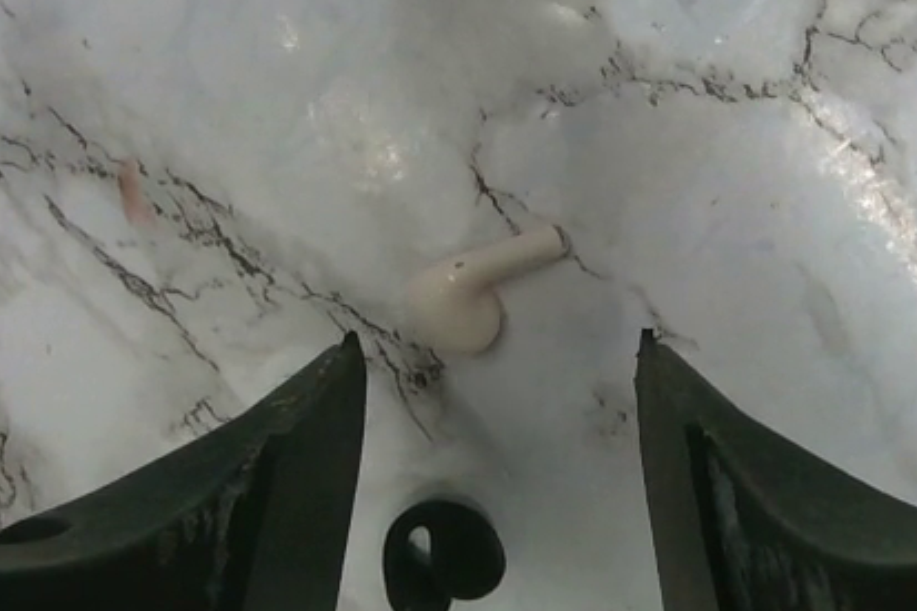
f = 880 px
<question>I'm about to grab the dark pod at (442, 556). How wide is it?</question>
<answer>1.0 inches.</answer>
